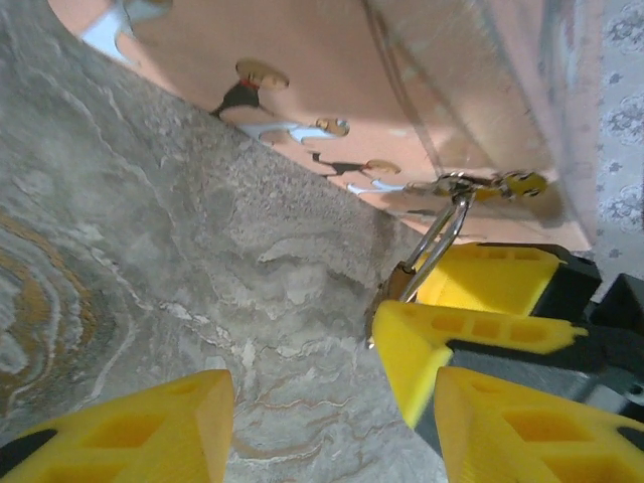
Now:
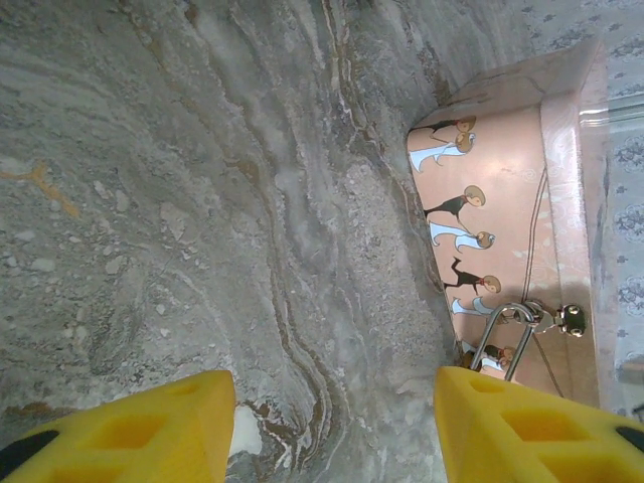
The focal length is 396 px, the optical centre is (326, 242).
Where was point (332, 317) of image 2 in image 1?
[25, 128]
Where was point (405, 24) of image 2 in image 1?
out of view
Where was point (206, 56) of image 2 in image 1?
out of view
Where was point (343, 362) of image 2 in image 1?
[93, 215]
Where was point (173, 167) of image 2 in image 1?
out of view
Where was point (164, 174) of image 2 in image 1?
out of view
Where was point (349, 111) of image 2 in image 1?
out of view
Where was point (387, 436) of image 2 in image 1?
[250, 324]
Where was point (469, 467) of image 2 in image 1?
on the gripper
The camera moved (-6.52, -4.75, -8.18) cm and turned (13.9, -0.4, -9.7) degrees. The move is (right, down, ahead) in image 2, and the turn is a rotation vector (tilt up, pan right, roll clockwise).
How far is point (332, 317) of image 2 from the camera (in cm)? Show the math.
Same point in image 1: (25, 128)
Lens distortion: small
With the camera's turn undone = (25, 128) rotated by (-13.9, 0.4, 9.7) degrees = (59, 182)
Disparity in x = 59 - 332 = -273 px
Pixels from centre = 59 - 326 = -267 px
Depth = (focal length · move right - pixels from centre · move ahead) / disparity = (396 · (-6.52) - (-267) · (-8.18)) / (-273) = (-2581.92 - 2184.06) / (-273) = -4765.98 / (-273) = 17.5 cm
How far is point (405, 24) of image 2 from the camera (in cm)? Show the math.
Same point in image 1: out of view, so can't triangulate
Depth by eye ≈ 22.9 cm
